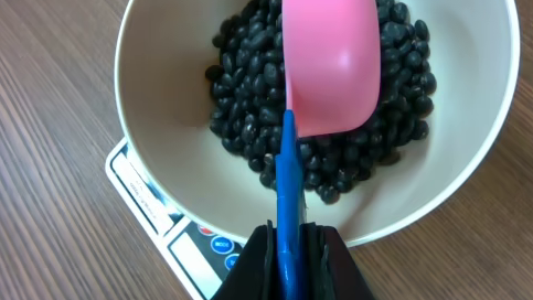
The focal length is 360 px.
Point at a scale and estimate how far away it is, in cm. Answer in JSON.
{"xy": [200, 255], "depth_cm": 22.0}
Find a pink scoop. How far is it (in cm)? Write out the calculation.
Pixel: (330, 18)
Opposite edges: (284, 50), (379, 46)
Size in pixels = √((379 − 284)² + (50 − 46)²) = 95 px
Physical size ≈ 3.5 cm
Depth = focal length × physical size ÷ size in pixels = 360 × 3.5 ÷ 95 = 13.3 cm
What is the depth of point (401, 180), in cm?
16.8
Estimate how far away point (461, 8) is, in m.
0.158
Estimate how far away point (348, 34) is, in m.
0.127
